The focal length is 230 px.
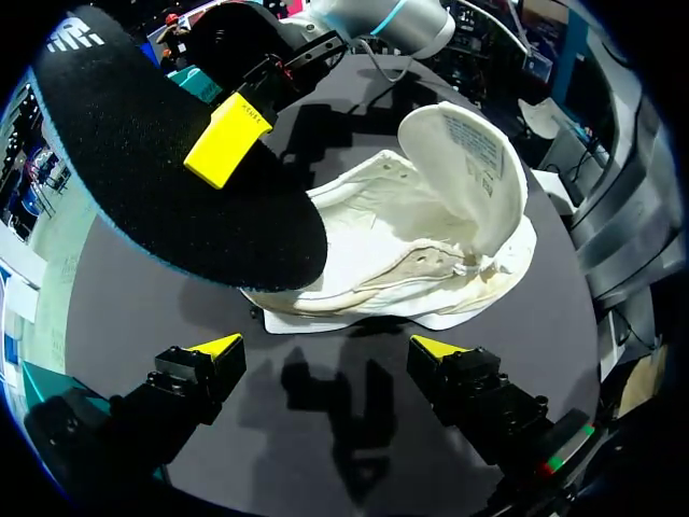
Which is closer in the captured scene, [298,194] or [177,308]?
[298,194]

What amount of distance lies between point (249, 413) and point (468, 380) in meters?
0.192

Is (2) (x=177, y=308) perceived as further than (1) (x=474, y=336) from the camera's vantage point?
Yes

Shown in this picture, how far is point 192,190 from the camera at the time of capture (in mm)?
73

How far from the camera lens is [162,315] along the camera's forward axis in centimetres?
20.9

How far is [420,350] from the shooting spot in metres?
0.095

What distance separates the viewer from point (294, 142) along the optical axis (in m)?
0.323

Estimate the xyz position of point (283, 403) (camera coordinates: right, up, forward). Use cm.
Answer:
(-4.7, -13.0, 16.9)

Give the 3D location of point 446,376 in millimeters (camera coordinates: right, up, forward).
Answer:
(41, -45, 71)

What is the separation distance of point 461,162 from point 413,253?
0.054 meters

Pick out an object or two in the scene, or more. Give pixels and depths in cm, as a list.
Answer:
- shoe tongue [465,151]: 8.6 cm

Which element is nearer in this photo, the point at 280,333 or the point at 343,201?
the point at 343,201

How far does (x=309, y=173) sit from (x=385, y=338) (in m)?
0.221

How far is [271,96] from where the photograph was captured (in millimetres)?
94

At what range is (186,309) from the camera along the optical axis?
0.696 feet

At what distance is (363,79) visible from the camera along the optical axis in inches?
17.74

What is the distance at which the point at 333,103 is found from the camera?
15.00 inches

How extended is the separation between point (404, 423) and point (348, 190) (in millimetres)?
200
